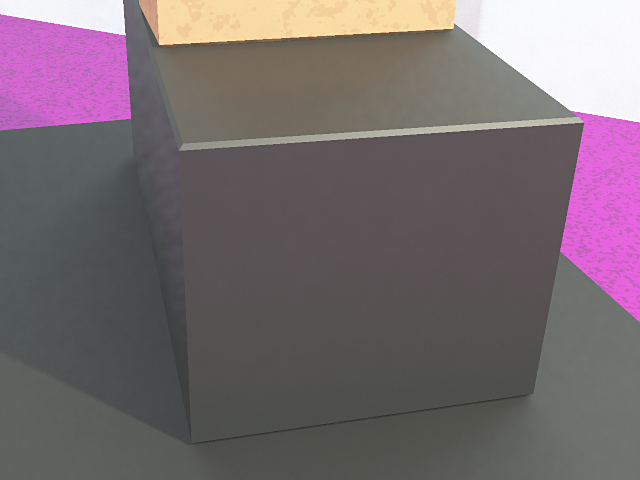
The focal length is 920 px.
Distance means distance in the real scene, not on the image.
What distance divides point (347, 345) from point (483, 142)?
4.5 centimetres

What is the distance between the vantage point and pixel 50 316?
0.682 ft

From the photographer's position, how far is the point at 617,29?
1.258ft

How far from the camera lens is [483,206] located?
0.533ft

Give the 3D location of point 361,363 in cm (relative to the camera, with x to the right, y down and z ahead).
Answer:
(0.8, 2.3, 17.3)

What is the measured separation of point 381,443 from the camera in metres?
0.17

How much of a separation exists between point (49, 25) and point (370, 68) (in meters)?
0.36

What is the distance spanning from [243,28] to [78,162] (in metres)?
0.11

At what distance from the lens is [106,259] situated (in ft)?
0.76

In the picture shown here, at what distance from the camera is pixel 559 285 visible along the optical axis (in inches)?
8.96

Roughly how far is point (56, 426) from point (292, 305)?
2.10 inches

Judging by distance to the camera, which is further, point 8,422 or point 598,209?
point 598,209

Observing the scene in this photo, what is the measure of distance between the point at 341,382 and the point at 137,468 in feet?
0.13

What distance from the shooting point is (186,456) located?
17.0cm

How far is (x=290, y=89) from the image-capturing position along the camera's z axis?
166 mm

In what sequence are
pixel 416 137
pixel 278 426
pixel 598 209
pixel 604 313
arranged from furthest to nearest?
1. pixel 598 209
2. pixel 604 313
3. pixel 278 426
4. pixel 416 137

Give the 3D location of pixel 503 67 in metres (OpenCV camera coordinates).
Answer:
(0.036, -0.034, 0.182)

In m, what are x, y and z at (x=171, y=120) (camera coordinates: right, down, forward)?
(-0.025, -0.020, 0.153)

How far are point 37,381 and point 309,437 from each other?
5.8 cm

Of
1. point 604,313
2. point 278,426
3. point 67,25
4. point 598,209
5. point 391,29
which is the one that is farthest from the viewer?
point 67,25

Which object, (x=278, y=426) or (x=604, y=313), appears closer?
(x=278, y=426)

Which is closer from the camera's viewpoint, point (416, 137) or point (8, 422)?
point (416, 137)

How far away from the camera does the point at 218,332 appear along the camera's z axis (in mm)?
161
